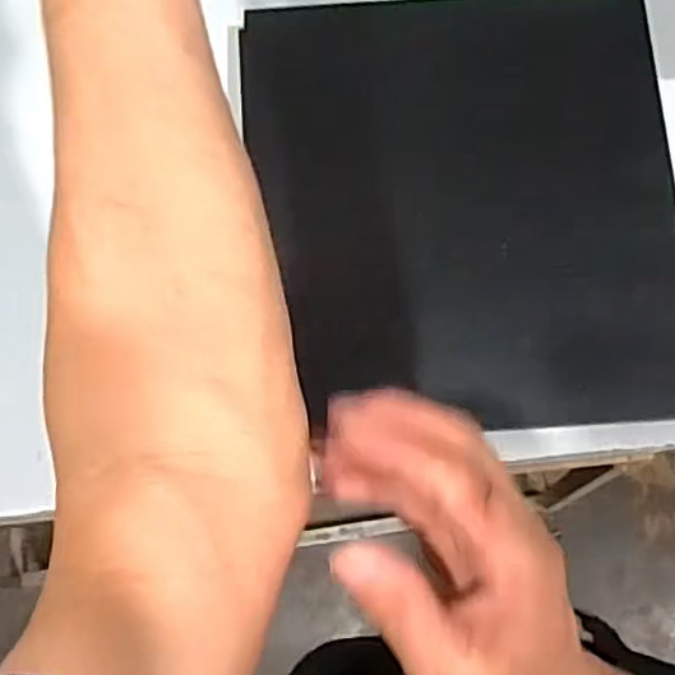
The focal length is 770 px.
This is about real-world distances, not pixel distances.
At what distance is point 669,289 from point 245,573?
43.0 cm

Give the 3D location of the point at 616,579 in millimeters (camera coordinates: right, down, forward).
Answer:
(529, 459, 1394)

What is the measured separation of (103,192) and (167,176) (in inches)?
0.92

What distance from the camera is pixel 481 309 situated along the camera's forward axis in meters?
0.586

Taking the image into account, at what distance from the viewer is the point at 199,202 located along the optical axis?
27.5cm

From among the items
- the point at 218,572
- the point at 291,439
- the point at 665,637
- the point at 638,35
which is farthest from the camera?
the point at 665,637

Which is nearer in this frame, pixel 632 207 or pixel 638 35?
pixel 632 207

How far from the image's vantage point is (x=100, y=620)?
22.6cm

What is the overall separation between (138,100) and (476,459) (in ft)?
0.569

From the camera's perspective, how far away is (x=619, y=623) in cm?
137.4

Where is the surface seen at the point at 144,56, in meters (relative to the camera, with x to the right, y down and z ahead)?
(-0.066, -0.097, 0.284)

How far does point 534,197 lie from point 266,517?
0.401 m

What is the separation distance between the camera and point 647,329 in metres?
0.559

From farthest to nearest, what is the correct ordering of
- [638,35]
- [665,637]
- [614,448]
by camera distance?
[665,637]
[638,35]
[614,448]

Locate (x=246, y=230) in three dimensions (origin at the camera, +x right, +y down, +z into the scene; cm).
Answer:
(-3.1, -3.7, 27.8)

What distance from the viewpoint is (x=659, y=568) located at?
4.609 ft

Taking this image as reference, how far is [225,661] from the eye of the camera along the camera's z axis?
0.240 m

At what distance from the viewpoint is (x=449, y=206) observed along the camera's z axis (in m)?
0.612

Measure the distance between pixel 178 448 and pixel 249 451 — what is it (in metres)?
0.023

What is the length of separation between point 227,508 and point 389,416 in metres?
0.068

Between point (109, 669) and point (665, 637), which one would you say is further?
point (665, 637)

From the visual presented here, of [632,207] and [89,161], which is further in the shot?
[632,207]

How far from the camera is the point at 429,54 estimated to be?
632 millimetres
